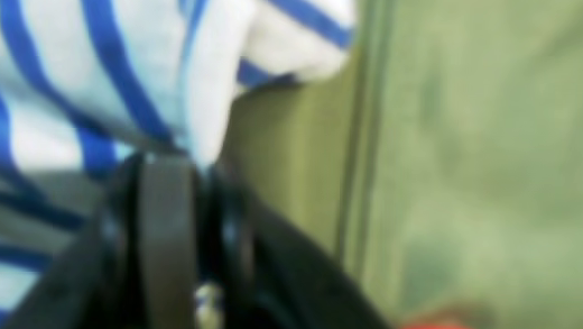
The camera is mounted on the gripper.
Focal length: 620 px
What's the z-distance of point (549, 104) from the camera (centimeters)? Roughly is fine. About 21 cm
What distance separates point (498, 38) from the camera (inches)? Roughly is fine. About 8 in
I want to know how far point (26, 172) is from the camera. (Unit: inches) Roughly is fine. About 5 in
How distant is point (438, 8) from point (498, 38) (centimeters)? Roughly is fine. About 2 cm
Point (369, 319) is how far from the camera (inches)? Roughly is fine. About 3 in
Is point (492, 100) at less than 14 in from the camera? Yes
